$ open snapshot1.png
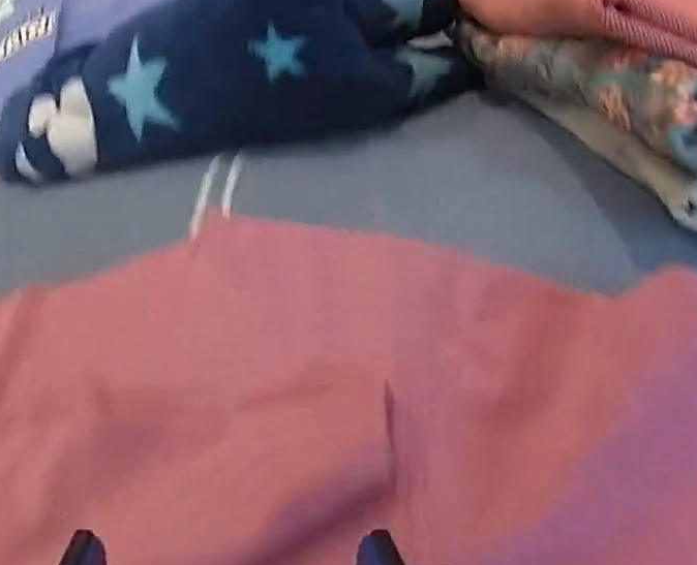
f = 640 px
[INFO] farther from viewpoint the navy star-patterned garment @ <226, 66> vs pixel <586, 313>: navy star-patterned garment @ <226, 66>
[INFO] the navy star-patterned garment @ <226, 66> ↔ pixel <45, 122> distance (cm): 18
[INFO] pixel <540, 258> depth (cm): 21
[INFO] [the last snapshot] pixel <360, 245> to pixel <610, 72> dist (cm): 11
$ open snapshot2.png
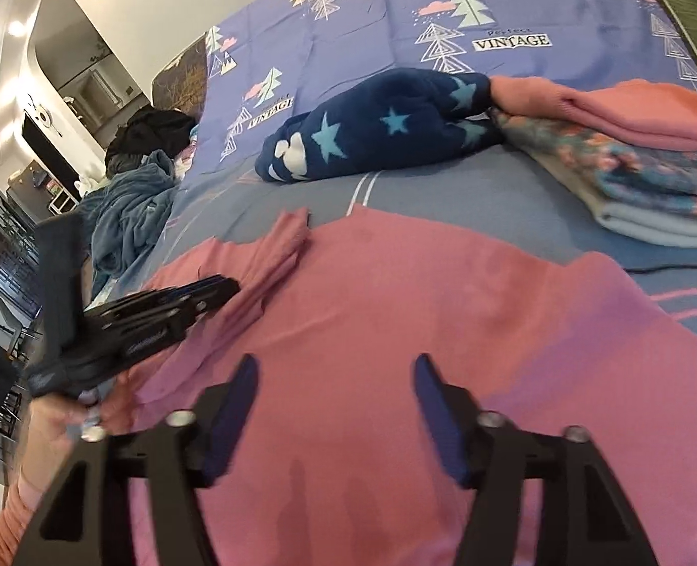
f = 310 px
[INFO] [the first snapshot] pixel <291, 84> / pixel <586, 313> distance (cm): 18
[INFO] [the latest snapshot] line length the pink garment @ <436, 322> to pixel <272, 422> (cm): 11
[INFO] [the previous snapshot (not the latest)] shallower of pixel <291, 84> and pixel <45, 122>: pixel <291, 84>
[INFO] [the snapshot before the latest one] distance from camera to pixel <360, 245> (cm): 22
